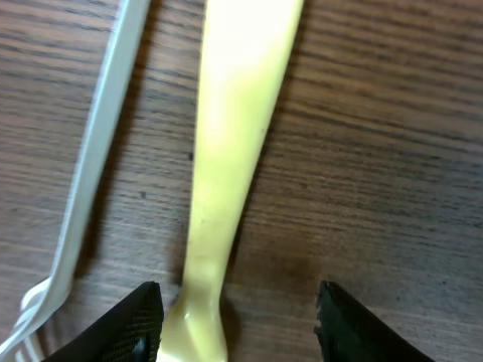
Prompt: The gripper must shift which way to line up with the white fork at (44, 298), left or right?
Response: Left

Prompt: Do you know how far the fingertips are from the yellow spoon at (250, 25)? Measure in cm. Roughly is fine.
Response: 7 cm

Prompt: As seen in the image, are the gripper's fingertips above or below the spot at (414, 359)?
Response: Above

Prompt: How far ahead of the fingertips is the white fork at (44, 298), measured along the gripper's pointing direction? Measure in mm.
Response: 8 mm

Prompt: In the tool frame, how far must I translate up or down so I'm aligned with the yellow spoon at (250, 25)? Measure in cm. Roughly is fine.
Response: Up 7 cm

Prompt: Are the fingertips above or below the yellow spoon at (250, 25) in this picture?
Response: Below

